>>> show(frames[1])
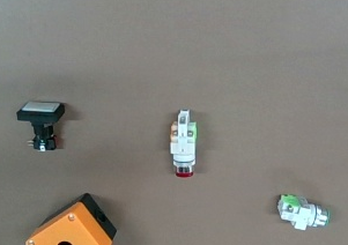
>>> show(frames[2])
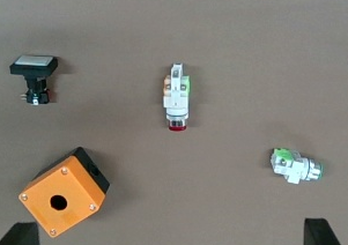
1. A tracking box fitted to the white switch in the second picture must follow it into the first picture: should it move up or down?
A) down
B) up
A
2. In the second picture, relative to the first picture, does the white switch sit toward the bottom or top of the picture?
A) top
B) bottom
A
